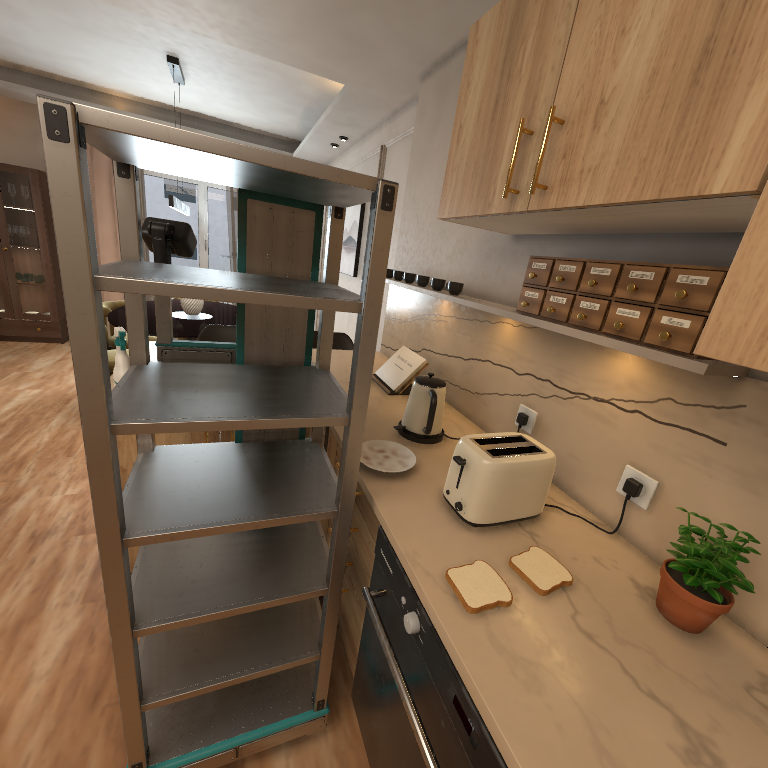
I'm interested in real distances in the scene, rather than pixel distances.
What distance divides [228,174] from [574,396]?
1087 mm

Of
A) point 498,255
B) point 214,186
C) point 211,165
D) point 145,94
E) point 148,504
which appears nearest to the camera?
point 211,165

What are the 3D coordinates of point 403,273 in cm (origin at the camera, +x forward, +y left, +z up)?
(205.8, -11.1, 62.7)

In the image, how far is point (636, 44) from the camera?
0.645 m

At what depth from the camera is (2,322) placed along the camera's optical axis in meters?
4.142

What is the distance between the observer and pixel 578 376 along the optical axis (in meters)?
1.108

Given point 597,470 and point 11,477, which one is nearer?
point 597,470

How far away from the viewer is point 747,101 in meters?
0.506

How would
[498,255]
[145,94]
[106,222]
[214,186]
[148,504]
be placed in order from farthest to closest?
1. [214,186]
2. [106,222]
3. [145,94]
4. [498,255]
5. [148,504]

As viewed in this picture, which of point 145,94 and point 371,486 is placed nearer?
point 371,486

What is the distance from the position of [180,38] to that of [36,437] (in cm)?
290.9

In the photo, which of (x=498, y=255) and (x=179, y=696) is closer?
(x=179, y=696)

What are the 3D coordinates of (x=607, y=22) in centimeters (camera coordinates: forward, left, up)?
(69.5, -42.9, 69.3)

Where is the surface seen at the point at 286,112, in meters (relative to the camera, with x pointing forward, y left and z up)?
(3.489, 0.938, 2.613)

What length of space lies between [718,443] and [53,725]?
2.036 meters

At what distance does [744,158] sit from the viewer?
1.669 ft

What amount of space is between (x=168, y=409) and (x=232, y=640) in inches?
31.18

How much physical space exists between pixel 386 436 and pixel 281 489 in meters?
0.482

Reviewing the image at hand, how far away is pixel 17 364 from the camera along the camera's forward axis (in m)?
3.680

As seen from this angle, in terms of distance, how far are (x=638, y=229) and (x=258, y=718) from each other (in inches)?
69.05

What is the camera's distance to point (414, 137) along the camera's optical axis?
6.997 feet

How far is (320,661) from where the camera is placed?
3.538 feet

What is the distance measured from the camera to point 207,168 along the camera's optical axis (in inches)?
27.86
